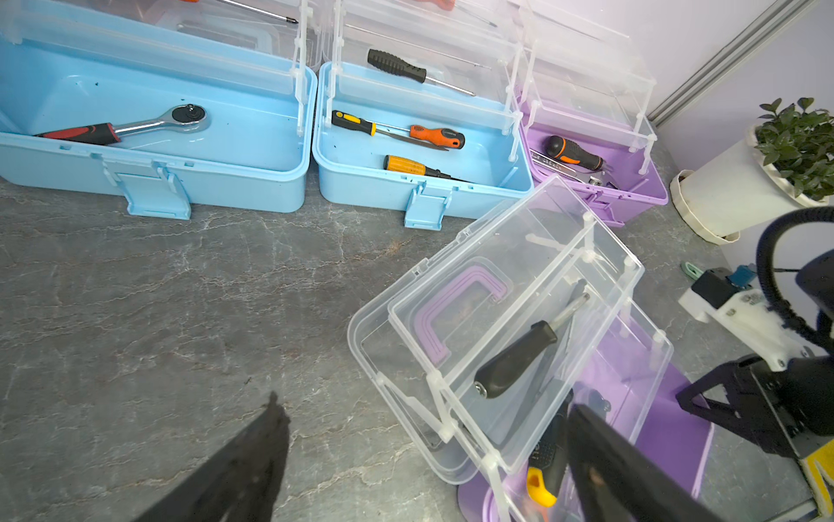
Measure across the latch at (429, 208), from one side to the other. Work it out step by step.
Actual size: about 4.8 cm
Edge pixels: (408, 201), (444, 213)
Size in pixels = sqrt((444 - 408)^2 + (213 - 201)^2) = 38 px
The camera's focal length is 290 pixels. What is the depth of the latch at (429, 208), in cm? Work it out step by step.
Distance = focal length * actual size / size in pixels = 290 * 4.8 / 38 = 36.6 cm
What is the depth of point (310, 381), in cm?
27.6
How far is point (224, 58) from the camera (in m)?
0.30
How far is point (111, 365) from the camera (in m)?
0.24
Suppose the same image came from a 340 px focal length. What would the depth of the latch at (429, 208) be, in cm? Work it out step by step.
Distance = focal length * actual size / size in pixels = 340 * 4.8 / 38 = 42.9 cm
